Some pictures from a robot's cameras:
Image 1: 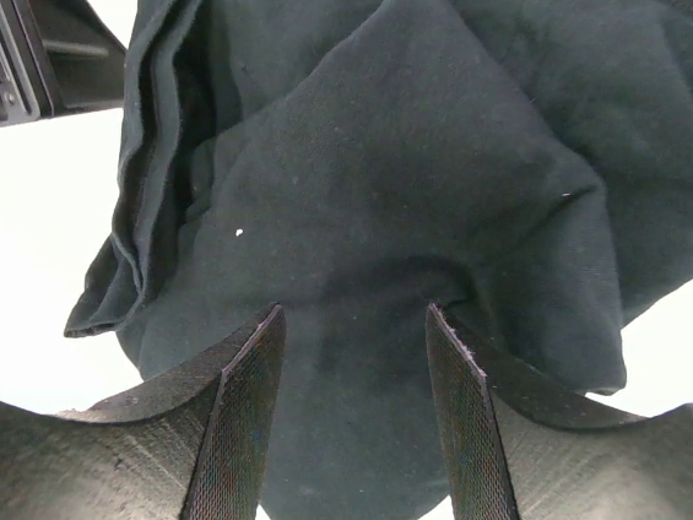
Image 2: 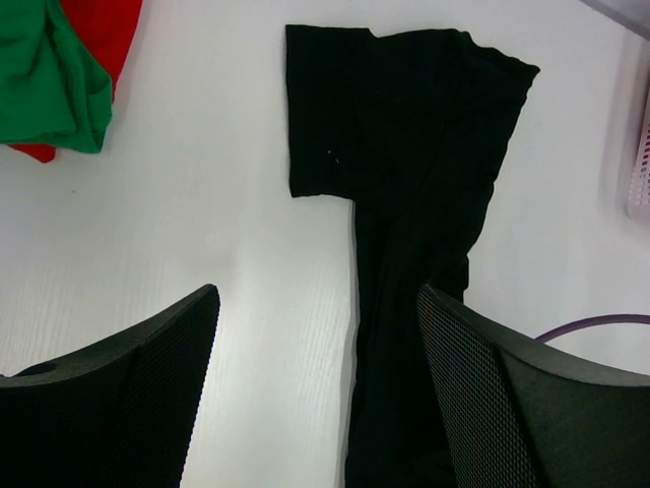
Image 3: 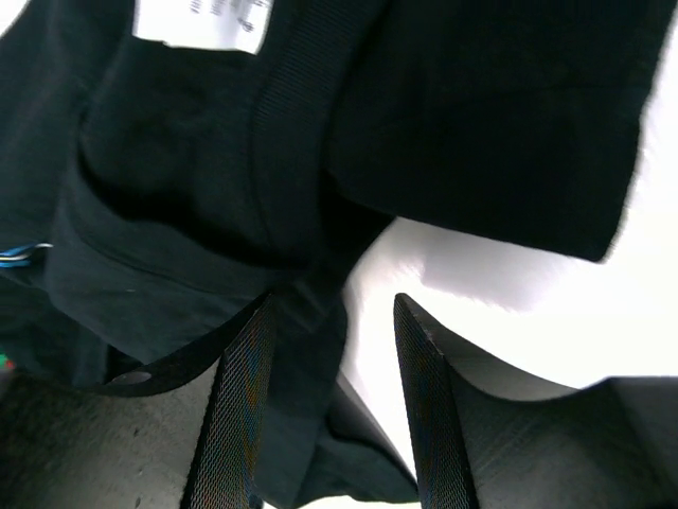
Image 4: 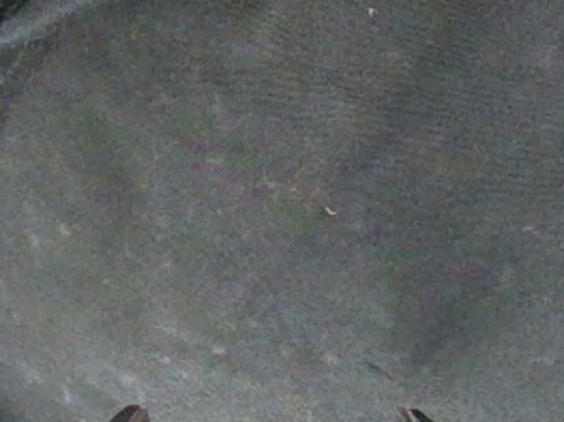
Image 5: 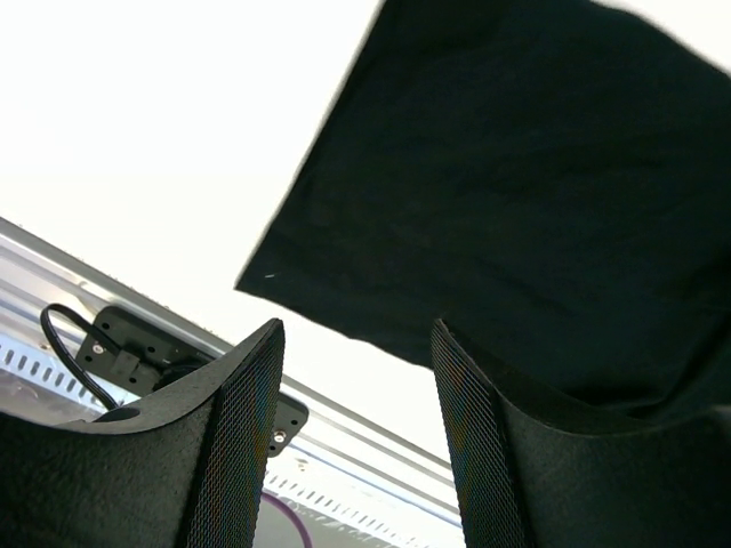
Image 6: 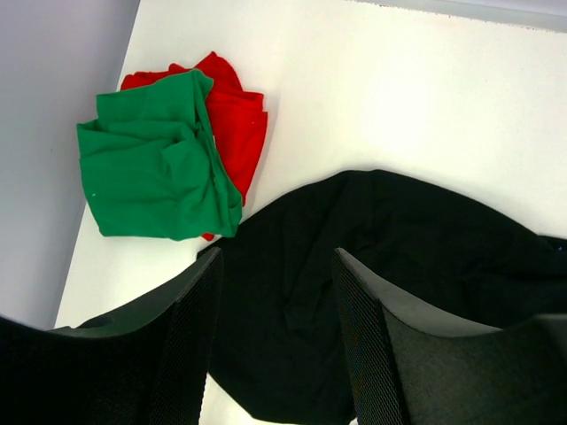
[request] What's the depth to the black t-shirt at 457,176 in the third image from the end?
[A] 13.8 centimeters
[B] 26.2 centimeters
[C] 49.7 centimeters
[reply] A
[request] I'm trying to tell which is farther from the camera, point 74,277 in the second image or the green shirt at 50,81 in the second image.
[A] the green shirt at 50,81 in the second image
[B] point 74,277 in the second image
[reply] B
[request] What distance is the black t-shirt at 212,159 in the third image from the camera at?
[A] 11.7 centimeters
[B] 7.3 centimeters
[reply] A
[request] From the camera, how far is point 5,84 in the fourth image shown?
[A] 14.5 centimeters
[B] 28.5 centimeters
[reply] A
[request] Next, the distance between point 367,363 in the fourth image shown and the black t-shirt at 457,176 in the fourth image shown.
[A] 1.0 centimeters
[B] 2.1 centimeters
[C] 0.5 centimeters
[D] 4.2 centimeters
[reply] D
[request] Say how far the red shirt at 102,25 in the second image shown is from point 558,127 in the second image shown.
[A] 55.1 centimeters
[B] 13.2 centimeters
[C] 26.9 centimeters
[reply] A
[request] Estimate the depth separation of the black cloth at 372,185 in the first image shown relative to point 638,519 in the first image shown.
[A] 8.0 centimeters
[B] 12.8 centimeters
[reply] B
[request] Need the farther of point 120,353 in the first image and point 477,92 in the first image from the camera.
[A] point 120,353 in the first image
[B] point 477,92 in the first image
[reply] A
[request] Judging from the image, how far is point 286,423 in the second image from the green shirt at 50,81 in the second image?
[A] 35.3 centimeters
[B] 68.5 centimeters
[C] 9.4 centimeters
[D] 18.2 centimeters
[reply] A
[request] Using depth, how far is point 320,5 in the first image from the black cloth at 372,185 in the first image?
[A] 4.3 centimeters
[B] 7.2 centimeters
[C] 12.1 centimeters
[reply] B
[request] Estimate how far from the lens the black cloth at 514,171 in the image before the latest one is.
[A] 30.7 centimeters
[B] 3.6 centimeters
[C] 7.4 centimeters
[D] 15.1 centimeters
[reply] A
